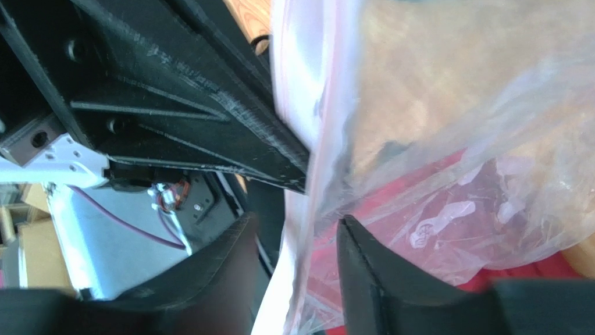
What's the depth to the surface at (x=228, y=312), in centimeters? 10 centimeters from the camera.
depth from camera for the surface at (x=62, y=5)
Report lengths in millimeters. Somewhere near 103 millimeters.
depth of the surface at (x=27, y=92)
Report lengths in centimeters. About 12 centimeters.
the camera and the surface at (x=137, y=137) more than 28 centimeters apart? nope
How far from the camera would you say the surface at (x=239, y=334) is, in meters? Somewhere near 0.12 meters.
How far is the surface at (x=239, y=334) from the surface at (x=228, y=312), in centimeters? I'd say 2 centimeters.
